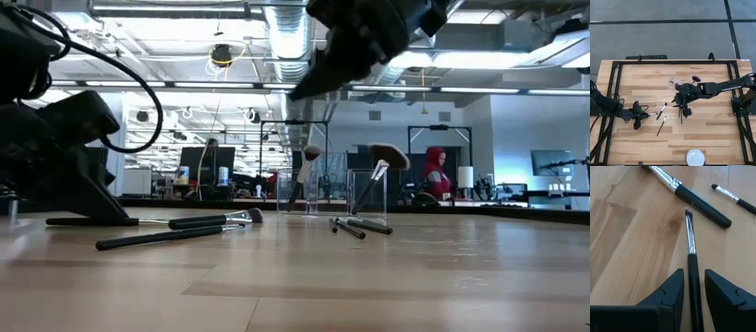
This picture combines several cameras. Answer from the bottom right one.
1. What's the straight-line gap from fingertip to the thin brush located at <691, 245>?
3.0 centimeters.
